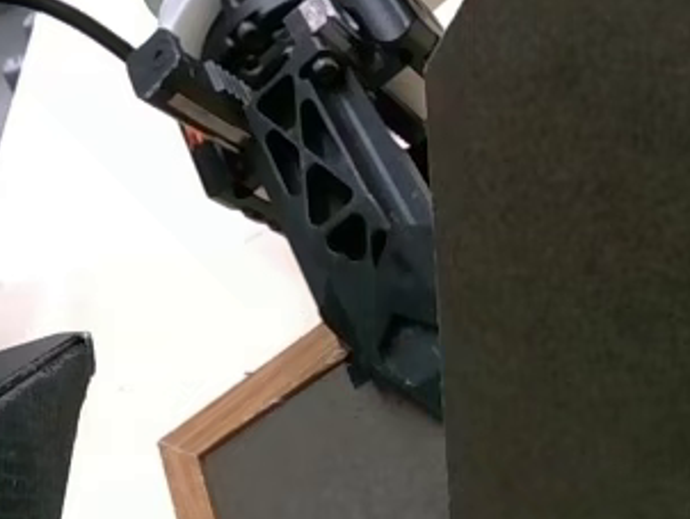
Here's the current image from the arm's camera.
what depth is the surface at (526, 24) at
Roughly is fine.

9 cm

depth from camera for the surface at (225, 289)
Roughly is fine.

31 cm

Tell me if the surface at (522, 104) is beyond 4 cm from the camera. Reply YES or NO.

YES

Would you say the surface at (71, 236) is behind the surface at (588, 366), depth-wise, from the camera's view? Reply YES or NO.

YES

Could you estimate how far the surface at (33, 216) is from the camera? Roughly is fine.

38 cm

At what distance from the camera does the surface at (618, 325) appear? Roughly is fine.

9 cm

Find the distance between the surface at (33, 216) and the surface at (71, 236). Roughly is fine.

3 cm

